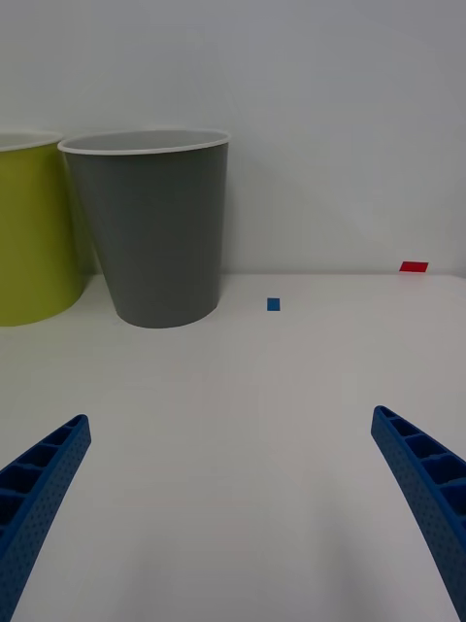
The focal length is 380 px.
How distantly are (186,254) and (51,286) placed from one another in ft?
0.67

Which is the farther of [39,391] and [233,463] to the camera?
[39,391]

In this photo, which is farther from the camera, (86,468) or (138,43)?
(138,43)

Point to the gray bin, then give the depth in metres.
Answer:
(161, 234), 0.437 metres

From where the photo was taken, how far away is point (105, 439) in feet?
1.18

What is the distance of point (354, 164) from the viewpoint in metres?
0.56

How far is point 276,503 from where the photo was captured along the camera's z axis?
0.30 meters

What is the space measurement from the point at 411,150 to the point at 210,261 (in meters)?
0.34

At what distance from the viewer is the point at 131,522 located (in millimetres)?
292

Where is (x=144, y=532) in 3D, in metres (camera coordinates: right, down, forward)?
(-0.064, 0.164, 0.285)

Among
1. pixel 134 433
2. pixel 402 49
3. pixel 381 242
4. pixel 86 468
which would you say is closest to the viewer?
pixel 86 468

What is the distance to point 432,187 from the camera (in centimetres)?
57.1

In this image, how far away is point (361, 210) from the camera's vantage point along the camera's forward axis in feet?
1.95

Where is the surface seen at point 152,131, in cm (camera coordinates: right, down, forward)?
(-10.9, -26.0, 54.3)

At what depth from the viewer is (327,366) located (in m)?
0.44

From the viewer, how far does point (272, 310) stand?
0.55 m

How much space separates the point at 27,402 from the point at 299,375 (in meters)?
0.29

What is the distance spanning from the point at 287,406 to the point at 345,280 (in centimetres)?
30.9
